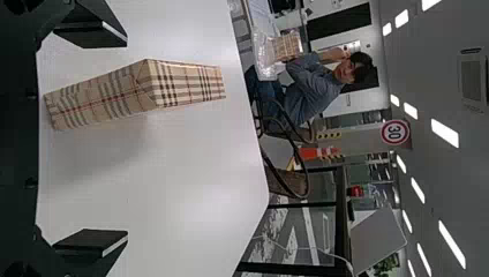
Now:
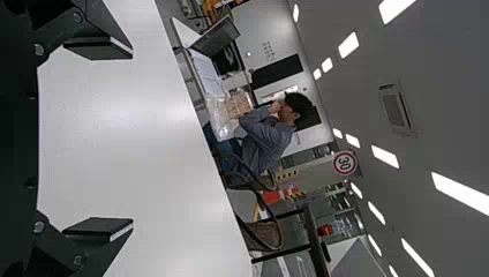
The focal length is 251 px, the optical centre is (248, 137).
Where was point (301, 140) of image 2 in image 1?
[352, 102]
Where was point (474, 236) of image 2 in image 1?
out of view
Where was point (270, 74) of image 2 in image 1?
[332, 24]
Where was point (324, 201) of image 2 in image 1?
[363, 168]
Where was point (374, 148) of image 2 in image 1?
[433, 122]
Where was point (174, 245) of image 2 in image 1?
[190, 152]
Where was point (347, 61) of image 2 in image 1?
[428, 16]
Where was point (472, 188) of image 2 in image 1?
out of view
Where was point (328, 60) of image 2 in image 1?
[404, 13]
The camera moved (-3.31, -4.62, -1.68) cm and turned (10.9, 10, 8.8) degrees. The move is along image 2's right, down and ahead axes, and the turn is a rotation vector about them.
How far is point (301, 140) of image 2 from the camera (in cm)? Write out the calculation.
Same point in image 1: (352, 102)
Lens distortion: small
With the camera's turn undone = (352, 102) rotated by (-10.9, -10, -8.8) degrees = (300, 139)
Parallax in x = 300 - 301 = -1 px, too small to triangulate
Depth by eye ≈ 983.4 cm
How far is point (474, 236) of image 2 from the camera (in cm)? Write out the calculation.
Same point in image 1: out of view, so can't triangulate
Depth by eye ≈ 309.7 cm
